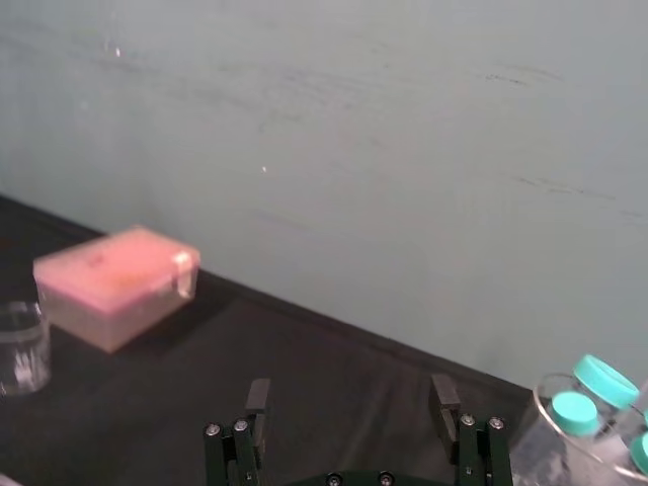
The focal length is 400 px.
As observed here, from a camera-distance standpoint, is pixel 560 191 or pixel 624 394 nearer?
pixel 624 394

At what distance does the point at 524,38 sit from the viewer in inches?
20.71

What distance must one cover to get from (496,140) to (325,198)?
28.6 cm

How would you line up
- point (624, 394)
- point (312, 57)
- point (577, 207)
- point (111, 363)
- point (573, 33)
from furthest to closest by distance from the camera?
point (312, 57)
point (577, 207)
point (573, 33)
point (111, 363)
point (624, 394)

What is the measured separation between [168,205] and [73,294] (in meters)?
0.524

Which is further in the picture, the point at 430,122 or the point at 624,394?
the point at 430,122

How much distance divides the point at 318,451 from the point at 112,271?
0.226 meters

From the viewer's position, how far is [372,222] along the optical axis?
2.244 ft

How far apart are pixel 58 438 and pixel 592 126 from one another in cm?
66.9

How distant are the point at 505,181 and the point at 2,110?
1.035 m

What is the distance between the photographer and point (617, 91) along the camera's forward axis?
51.4 centimetres

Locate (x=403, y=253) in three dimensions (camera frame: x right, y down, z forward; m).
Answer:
(0.129, 0.007, 0.685)

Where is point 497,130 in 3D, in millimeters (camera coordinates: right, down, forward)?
(245, -173, 574)

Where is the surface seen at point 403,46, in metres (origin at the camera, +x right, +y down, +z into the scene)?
(0.109, -0.295, 0.575)

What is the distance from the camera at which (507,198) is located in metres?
0.602

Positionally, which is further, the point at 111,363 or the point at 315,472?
the point at 111,363

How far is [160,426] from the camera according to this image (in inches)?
11.02

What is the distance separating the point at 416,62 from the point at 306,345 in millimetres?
438

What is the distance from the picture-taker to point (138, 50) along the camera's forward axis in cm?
71.1

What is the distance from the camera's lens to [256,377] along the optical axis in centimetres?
34.1

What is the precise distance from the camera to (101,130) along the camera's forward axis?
0.798 m

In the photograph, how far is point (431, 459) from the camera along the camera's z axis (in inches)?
11.84

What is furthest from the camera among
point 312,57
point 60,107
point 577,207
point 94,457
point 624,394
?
point 60,107
